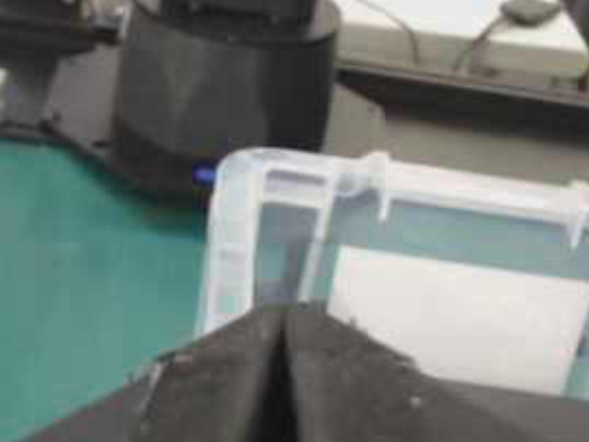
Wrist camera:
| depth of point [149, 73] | 0.829 metres. |
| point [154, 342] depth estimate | 0.693 metres. |
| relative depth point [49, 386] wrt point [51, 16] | -0.348 metres. |
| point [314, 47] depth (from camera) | 0.828 metres. |
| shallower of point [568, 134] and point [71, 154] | Point [71, 154]. |
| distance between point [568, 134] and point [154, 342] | 0.436 metres. |
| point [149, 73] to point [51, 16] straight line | 0.191 metres. |
